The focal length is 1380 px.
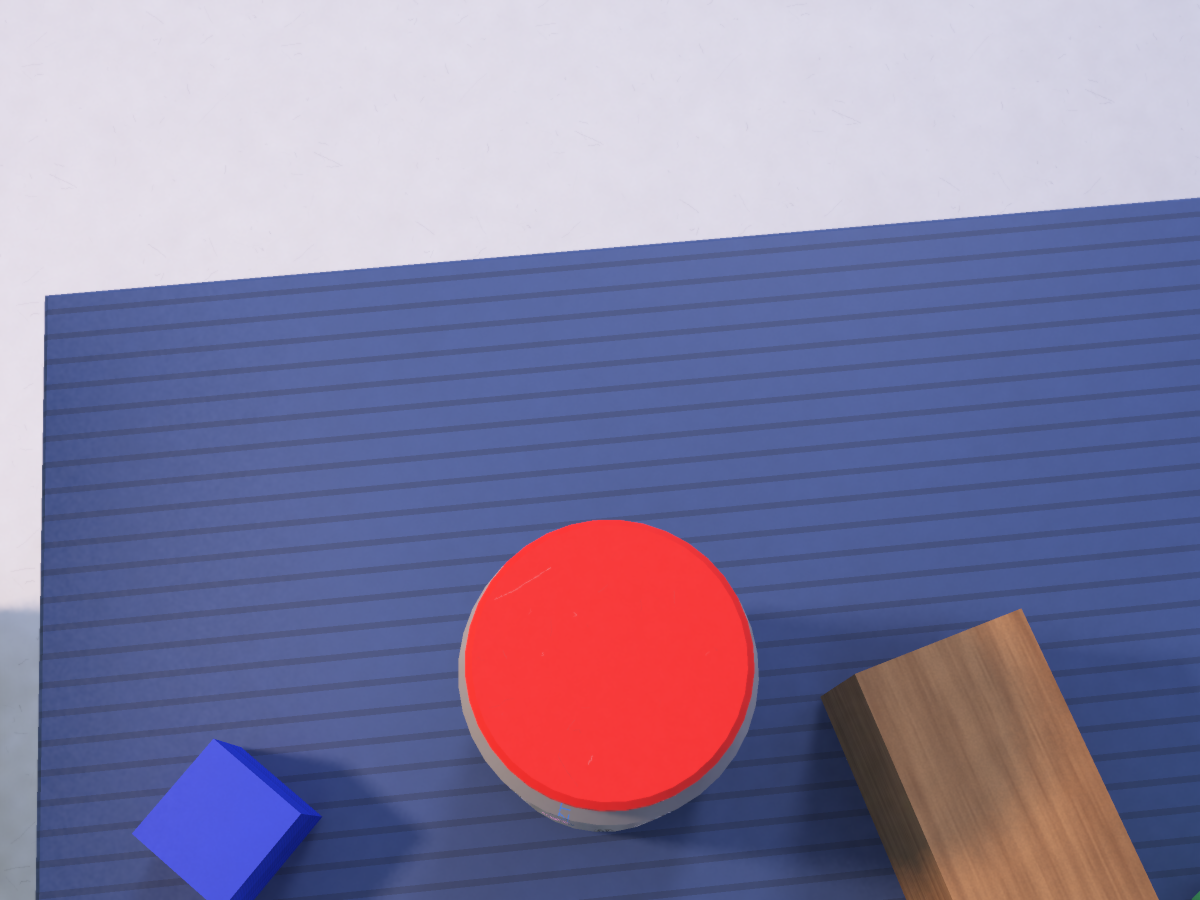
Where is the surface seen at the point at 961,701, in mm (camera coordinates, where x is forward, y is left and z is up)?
(438, -115, -80)

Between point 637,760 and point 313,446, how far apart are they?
0.741 ft

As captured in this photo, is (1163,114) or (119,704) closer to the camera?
(119,704)

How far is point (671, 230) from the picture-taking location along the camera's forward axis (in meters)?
1.251

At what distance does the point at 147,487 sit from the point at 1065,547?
34.7 cm

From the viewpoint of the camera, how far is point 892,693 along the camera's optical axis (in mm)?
438

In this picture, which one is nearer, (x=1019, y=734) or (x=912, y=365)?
(x=1019, y=734)

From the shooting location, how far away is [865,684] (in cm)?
43.9

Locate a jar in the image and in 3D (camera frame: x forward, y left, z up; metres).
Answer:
[608, 674], at (0.360, -0.002, -0.058)

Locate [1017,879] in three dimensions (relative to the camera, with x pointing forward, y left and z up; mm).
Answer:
(423, -128, -131)

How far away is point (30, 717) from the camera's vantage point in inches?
44.20

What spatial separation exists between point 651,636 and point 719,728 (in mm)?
29

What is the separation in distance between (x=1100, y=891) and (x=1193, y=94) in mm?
1071

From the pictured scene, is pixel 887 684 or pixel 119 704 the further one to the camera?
pixel 119 704

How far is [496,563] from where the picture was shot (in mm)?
516

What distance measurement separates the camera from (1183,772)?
19.59 inches

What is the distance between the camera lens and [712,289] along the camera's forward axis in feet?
1.798

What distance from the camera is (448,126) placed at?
50.29 inches
